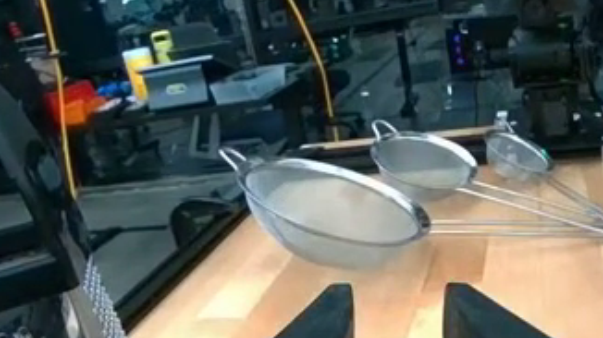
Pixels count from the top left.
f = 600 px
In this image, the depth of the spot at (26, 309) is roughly 0.221 m.
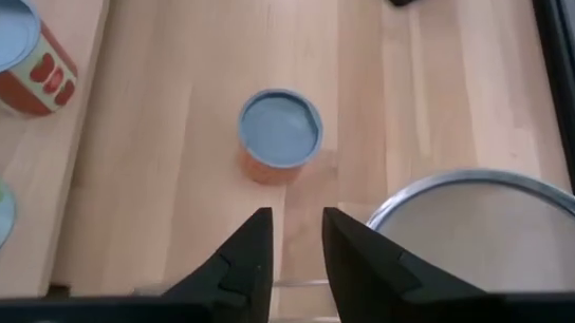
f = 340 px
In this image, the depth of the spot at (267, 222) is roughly 0.091 m.
